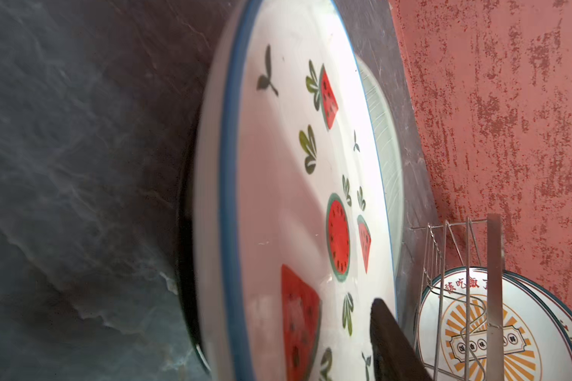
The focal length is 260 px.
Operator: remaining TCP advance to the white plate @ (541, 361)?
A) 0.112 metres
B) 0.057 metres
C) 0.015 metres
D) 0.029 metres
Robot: A)
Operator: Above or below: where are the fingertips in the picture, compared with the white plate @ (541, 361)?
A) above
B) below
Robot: A)
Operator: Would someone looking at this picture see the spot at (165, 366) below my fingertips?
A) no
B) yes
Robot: B)
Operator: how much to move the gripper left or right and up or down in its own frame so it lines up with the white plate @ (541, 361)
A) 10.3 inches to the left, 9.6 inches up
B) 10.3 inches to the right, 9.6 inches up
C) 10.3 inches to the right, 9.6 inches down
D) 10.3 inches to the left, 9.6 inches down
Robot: C)
